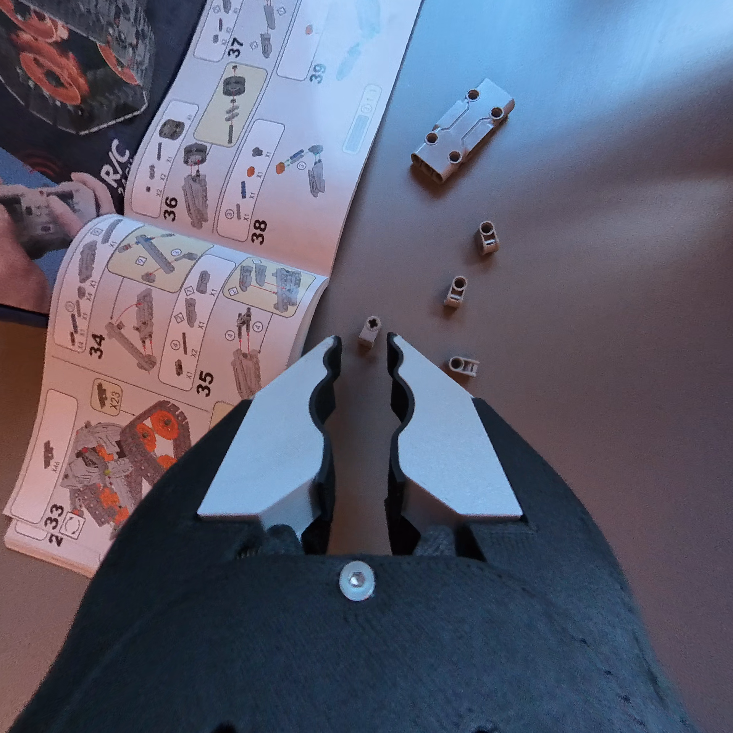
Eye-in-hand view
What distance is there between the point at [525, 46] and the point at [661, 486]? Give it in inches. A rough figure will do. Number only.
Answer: 10
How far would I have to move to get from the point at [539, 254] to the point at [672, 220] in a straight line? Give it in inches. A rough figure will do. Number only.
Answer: 3
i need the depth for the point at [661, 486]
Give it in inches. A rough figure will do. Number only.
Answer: 6
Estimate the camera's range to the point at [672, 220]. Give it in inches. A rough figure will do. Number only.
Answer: 6
